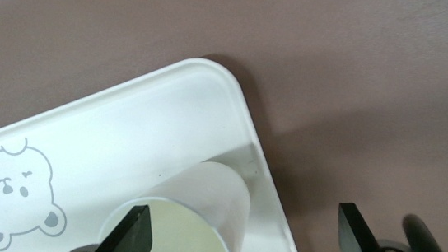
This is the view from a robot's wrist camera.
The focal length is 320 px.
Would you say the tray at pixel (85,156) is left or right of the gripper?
Hmm, left.
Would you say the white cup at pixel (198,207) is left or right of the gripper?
Hmm, left.
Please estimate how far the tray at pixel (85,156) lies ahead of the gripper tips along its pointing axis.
Roughly 97 mm ahead of the tips.
